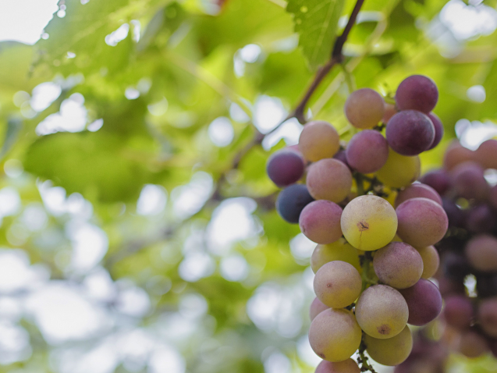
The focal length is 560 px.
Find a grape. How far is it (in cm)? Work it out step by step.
Location: (368, 222)
Opposite edges: (342, 213), (395, 232)
Size in pixels = √((395 - 342)² + (232 - 213)²) = 56 px
True size ≈ 2.0 cm
Depth = focal length · true size / size in pixels = 560 · 2.0 / 56 = 20.0 cm
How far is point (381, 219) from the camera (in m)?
0.196
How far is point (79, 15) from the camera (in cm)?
26.3
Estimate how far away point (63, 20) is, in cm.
26.1
